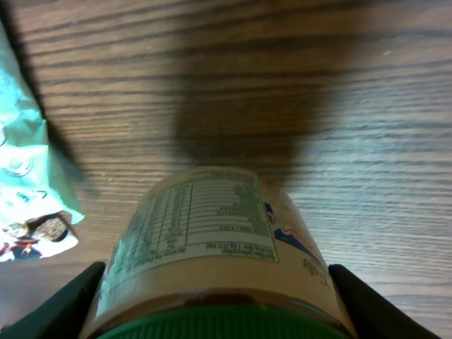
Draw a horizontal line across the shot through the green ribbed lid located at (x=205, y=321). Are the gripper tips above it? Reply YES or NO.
YES
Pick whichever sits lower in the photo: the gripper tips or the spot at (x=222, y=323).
the spot at (x=222, y=323)
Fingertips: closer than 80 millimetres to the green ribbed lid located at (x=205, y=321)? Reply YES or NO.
YES
